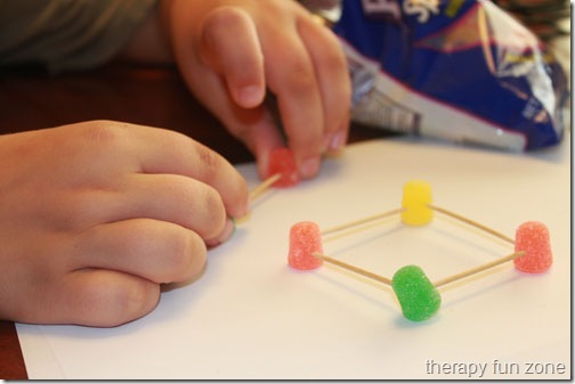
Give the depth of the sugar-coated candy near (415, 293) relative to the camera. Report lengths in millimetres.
Roughly 363 mm.

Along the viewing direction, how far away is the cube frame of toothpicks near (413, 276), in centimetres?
Somewhere near 36.9 cm.

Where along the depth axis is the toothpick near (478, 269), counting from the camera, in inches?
Roughly 15.2 in.

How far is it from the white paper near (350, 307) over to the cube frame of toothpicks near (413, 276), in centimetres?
I'd say 2.4 cm.

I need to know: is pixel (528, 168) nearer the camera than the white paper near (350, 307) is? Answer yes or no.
no

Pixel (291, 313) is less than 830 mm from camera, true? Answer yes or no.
yes

